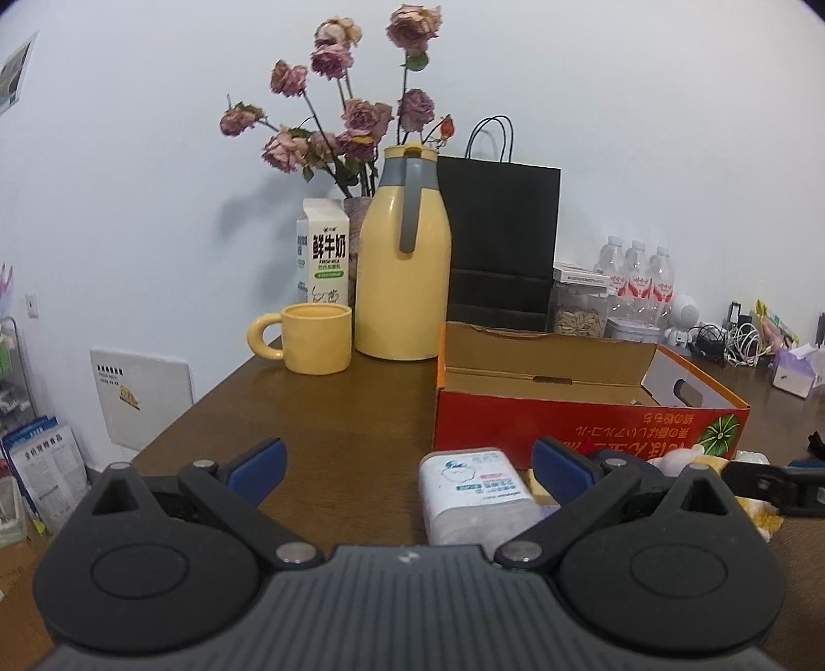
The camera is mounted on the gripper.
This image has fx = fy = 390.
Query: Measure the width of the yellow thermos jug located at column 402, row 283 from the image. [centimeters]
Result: Best guess: 12.9 centimeters.
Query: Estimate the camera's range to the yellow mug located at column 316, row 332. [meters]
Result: Close to 0.471 meters.
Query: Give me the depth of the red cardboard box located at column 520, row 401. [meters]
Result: The red cardboard box located at column 520, row 401 sits about 0.286 meters away.
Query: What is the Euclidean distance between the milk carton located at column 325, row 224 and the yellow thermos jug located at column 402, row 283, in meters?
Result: My estimate is 0.182 meters.
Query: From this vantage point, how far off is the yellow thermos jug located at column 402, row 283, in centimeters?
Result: The depth is 52.1 centimeters.
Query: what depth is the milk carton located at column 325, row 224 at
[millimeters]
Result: The milk carton located at column 325, row 224 sits about 591 millimeters away.
